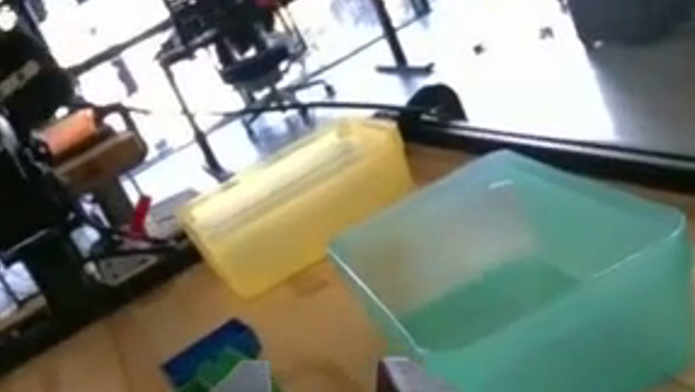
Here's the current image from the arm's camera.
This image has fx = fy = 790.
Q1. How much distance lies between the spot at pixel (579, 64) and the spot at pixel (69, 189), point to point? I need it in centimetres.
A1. 339.8 centimetres

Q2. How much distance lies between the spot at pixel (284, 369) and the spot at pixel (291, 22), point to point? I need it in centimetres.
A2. 383.9 centimetres

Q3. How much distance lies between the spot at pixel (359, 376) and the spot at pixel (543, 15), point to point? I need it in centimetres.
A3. 397.7 centimetres

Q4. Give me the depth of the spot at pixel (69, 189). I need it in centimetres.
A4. 70.1 centimetres

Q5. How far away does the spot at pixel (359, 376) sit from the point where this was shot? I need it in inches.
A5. 17.8 inches

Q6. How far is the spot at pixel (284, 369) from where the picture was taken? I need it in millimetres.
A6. 496 millimetres

